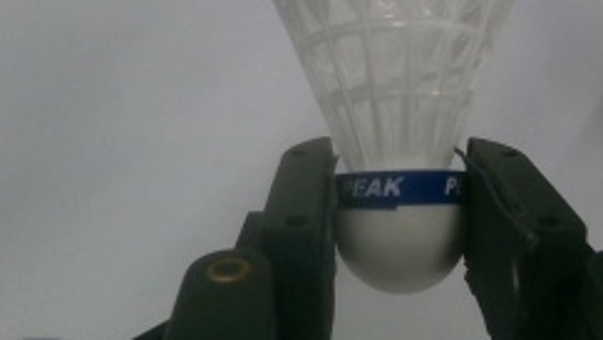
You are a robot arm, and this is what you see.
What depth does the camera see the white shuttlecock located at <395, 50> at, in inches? Around 3.0 in.
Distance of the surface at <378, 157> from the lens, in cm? 8.2 cm or so.
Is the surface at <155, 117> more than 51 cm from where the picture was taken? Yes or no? no
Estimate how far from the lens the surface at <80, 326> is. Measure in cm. Maybe 20.3 cm.
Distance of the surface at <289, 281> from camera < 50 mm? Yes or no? no
